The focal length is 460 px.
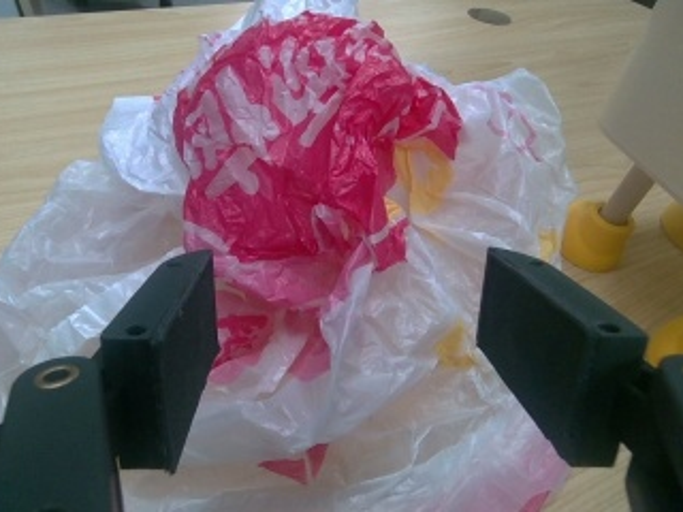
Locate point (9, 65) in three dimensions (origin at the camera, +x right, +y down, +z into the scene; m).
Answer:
(-0.246, -0.142, 0.320)

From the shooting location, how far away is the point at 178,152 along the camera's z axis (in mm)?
158

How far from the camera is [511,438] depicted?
0.16 metres

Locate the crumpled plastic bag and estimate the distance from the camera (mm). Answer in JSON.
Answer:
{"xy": [297, 280], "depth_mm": 147}

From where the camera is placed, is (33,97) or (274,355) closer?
(274,355)

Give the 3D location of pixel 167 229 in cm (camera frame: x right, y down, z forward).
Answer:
(-6.7, -1.0, 17.4)

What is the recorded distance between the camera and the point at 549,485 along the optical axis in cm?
16.3

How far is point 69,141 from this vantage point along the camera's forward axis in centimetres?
27.1

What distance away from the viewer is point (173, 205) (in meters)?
0.16

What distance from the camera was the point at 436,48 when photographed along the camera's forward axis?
0.45m

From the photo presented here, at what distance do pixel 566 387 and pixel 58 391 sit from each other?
7.7 cm

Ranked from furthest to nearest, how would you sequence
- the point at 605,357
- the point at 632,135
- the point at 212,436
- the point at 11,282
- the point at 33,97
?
the point at 33,97
the point at 632,135
the point at 11,282
the point at 212,436
the point at 605,357

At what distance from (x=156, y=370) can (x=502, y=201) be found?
14.6cm

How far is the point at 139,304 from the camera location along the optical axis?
0.07 m

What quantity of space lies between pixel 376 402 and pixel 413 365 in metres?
0.02

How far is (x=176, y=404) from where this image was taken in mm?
71

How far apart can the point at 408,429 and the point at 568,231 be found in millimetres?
171

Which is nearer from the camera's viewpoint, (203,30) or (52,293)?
(52,293)
